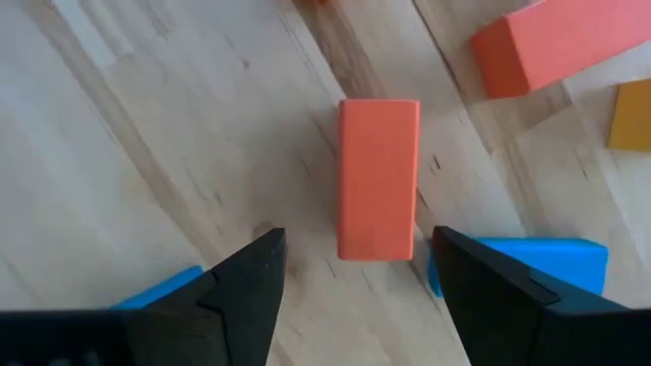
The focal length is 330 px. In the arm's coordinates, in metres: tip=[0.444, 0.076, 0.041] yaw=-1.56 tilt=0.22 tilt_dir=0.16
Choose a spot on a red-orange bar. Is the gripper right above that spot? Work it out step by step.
Red-orange bar: pixel (377, 178)
Where the gripper would land: (360, 226)
Offset right in the picture ≈ 0.006 m
Offset up in the picture ≈ 0.018 m
Picture right, in the arm's axes = (cos(yaw), sin(yaw)) = (cos(-1.56), sin(-1.56)) = (0.011, -1.000)
Picture up, in the arm's axes = (-sin(yaw), cos(yaw)) = (1.000, 0.011)
Move = offset right × picture right + offset up × picture up = 0.006 × (0.011, -1.000) + 0.018 × (1.000, 0.011) = (0.018, -0.006) m
Goal = tip + move = (0.444, 0.076) + (0.018, -0.006) = (0.462, 0.070) m
Length of the move = √(0.018² + (-0.006)²) = 0.019 m
Lined up (within 0.02 m)? 0.019 < 0.02, so yes
